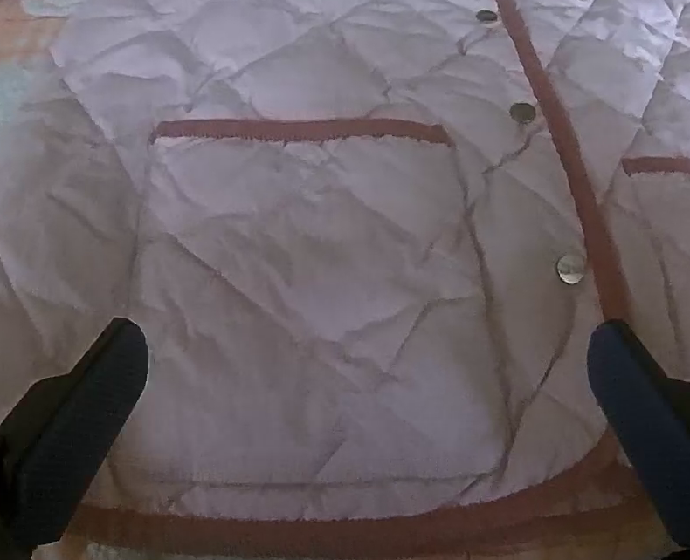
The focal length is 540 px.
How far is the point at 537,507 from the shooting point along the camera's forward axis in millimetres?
195

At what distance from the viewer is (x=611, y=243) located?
24.1 cm

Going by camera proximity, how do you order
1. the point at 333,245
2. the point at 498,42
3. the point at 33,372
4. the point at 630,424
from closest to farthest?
1. the point at 630,424
2. the point at 33,372
3. the point at 333,245
4. the point at 498,42

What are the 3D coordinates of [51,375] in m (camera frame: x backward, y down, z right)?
(-0.185, 0.042, -0.113)

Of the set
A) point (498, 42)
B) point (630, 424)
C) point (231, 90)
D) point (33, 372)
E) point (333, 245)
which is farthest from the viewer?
point (498, 42)

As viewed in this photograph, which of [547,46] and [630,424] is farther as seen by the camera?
[547,46]

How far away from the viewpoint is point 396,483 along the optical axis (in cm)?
19.1

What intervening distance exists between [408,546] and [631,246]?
17.4cm

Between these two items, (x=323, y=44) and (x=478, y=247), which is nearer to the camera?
(x=478, y=247)

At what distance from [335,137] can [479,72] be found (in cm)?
10.8

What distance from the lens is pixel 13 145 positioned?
8.97 inches

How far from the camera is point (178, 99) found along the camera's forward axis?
10.19 inches

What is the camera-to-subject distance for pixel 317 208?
0.754 ft

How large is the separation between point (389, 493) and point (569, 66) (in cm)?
27.8

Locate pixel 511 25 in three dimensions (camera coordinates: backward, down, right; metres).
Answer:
(-0.325, -0.171, 0.115)

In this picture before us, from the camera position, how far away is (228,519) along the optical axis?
7.21 inches

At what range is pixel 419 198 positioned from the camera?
0.782 ft

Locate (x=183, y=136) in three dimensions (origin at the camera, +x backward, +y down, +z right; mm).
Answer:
(-246, -68, -79)

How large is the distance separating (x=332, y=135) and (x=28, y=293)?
15.7cm

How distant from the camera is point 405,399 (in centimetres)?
20.0

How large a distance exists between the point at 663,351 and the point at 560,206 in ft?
0.290

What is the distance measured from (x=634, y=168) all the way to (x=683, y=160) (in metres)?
0.043

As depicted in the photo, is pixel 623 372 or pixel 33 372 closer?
pixel 623 372
